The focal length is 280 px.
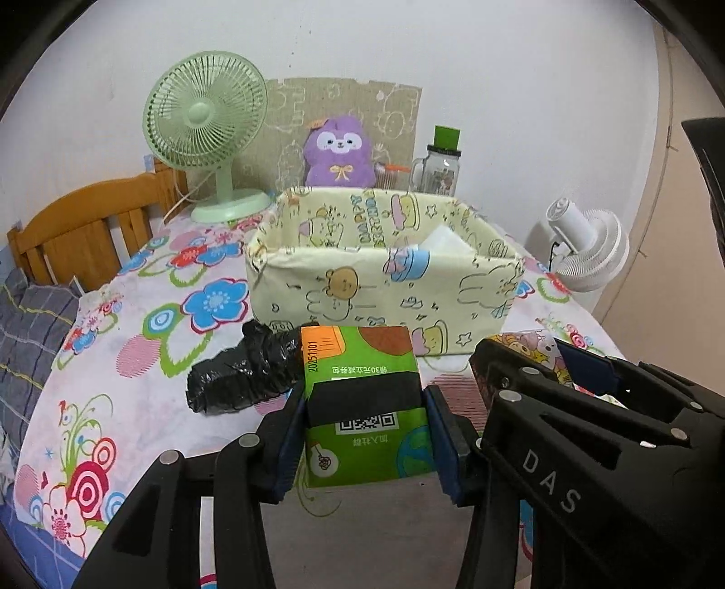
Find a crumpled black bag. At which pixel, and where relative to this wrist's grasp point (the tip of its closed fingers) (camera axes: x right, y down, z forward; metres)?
(244, 376), offset (-0.078, 0.004, 0.036)

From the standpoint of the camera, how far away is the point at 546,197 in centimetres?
70.4

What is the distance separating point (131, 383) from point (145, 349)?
42mm

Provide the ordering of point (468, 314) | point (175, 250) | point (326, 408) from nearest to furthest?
point (326, 408)
point (468, 314)
point (175, 250)

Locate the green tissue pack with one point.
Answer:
[362,407]

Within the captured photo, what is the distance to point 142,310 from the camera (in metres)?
0.251

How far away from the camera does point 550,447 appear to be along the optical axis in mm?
46

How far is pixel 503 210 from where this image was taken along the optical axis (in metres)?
0.722

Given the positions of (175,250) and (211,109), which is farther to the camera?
(175,250)

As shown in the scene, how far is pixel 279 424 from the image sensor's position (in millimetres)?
83

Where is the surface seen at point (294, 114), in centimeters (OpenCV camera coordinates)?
(-16.1, -45.6, 49.4)

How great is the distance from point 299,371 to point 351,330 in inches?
2.63

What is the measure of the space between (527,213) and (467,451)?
90.3 cm

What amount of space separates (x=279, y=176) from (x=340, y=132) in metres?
0.187

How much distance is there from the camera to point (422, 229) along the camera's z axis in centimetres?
30.7

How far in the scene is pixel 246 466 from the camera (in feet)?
0.205

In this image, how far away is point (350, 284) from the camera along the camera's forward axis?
17.2cm

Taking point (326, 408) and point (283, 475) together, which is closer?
point (283, 475)

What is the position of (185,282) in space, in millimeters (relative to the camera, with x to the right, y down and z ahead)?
(-229, -44, 299)
